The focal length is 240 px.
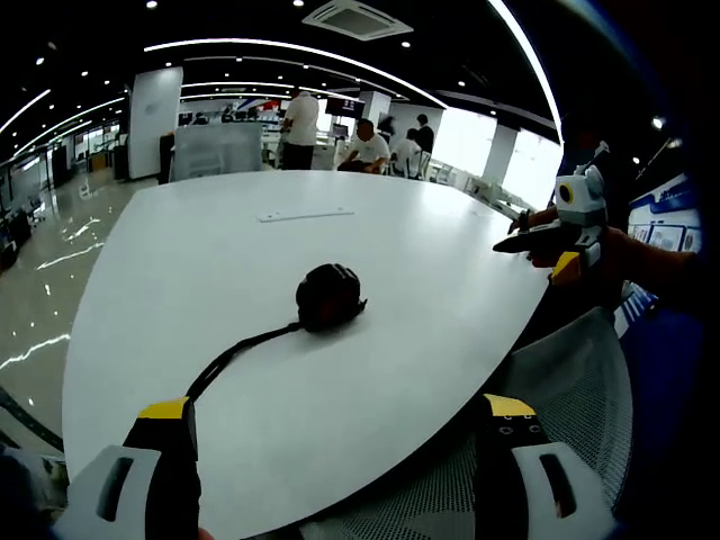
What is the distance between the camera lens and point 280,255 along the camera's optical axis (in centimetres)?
45.1

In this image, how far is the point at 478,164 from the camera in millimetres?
4528

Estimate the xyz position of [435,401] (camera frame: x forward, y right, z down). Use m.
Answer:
(0.261, 0.112, 0.146)

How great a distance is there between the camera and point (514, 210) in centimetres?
245.5

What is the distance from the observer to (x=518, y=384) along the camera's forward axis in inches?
11.26

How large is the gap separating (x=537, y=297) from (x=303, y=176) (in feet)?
3.423

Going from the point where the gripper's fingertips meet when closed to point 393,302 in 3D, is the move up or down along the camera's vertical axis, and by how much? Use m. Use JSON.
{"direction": "up", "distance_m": 0.029}

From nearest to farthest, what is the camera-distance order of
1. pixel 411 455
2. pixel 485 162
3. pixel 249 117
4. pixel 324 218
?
pixel 411 455
pixel 324 218
pixel 485 162
pixel 249 117

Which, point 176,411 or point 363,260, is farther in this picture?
point 363,260

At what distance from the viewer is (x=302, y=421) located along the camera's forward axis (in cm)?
21.8

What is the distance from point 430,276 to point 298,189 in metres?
0.585

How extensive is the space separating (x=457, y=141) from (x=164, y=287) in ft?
21.713

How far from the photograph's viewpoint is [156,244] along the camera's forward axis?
1.317 ft

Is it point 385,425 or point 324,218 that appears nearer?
point 385,425

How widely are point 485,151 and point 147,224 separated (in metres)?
6.146

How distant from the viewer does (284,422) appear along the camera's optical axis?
21.3 cm

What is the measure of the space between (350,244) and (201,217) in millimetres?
399

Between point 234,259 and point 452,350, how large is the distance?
412 millimetres

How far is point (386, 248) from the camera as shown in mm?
561

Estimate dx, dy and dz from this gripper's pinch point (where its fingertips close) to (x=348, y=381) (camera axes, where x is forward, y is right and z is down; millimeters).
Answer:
(152, -3, 56)

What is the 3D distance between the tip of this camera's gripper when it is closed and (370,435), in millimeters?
145

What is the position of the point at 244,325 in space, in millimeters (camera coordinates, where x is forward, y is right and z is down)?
(302, -140, 55)

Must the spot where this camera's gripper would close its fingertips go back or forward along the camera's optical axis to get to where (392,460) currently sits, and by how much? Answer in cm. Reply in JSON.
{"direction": "forward", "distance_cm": 8.0}

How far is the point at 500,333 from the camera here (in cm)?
38.6

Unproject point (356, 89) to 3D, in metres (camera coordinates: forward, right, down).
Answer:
(5.469, 0.267, -5.949)

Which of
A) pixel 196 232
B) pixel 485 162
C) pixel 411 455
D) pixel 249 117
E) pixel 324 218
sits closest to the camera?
pixel 411 455

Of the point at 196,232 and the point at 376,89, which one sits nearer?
the point at 196,232
